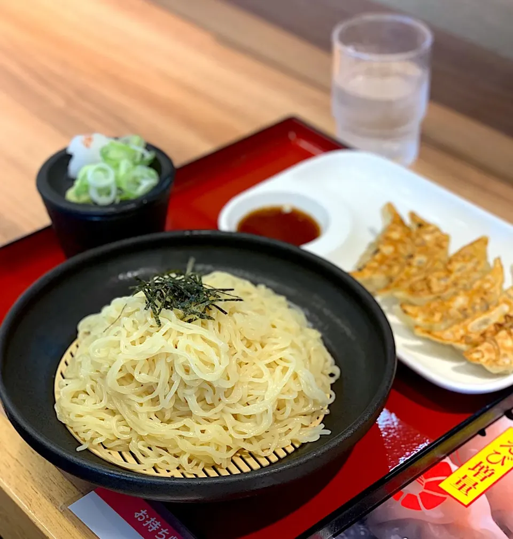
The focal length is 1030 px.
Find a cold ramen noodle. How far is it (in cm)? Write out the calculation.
Pixel: (195, 375)
Endpoints: (59, 386), (335, 365)
Apparent span = sqrt((335 - 59)^2 + (386 - 365)^2) = 277 px
Actual span: about 15.2 cm
Depth = focal length * actual span / apparent span = 1030 * 15.2 / 277 = 56.5 cm
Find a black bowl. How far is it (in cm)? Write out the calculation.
Pixel: (102, 218)
Endpoints: (47, 209), (168, 203)
Apparent span = sqrt((168 - 47)^2 + (209 - 203)^2) = 121 px
Actual span: about 7.9 cm
Depth = focal length * actual span / apparent span = 1030 * 7.9 / 121 = 67.2 cm
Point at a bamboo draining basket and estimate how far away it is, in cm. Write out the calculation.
Pixel: (129, 457)
Endpoints: (55, 401), (284, 457)
Apparent span = sqrt((284 - 55)^2 + (457 - 401)^2) = 236 px
Actual span: about 12.6 cm
Depth = focal length * actual span / apparent span = 1030 * 12.6 / 236 = 55.0 cm
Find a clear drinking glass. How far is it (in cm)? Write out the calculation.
Pixel: (381, 83)
Endpoints: (379, 13), (383, 156)
Apparent span = sqrt((383 - 379)^2 + (156 - 13)^2) = 143 px
Actual span: about 11.5 cm
Depth = focal length * actual span / apparent span = 1030 * 11.5 / 143 = 82.8 cm
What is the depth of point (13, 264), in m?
0.707
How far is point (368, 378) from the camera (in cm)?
58.2
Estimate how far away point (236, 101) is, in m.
0.914
